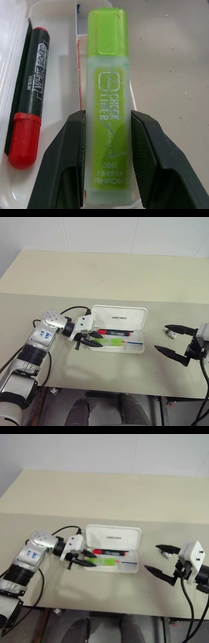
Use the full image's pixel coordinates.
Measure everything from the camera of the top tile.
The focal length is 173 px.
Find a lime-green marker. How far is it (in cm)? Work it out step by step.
Position in the image: (108, 122)
Edges: (85, 108), (131, 105)
Apparent size = √((131 - 85)² + (108 - 105)²) = 46 px
Actual size ≈ 2.3 cm
Distance from the camera = focal length × actual size / apparent size = 173 × 2.3 / 46 = 8.7 cm
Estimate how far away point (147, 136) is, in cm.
7.0
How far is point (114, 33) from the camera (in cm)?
9.6
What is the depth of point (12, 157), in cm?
10.3
